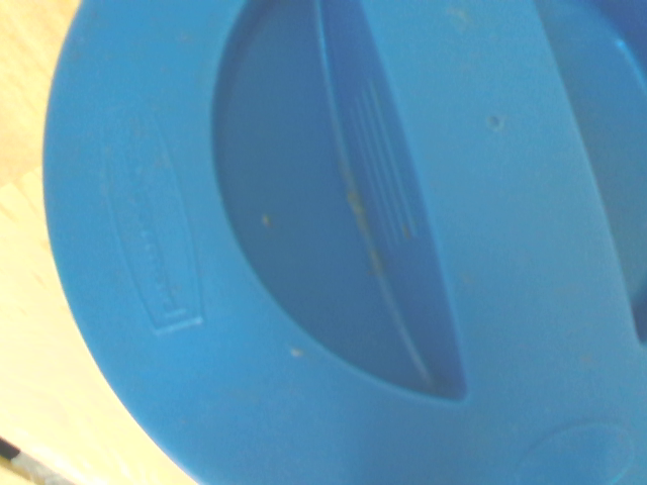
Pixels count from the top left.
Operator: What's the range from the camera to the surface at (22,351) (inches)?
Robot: 15.2
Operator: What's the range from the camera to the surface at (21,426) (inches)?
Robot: 16.6
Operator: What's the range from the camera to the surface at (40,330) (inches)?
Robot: 15.1
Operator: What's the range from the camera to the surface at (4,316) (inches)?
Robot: 14.5
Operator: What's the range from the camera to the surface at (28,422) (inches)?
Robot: 16.6
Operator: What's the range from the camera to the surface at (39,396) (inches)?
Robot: 16.2
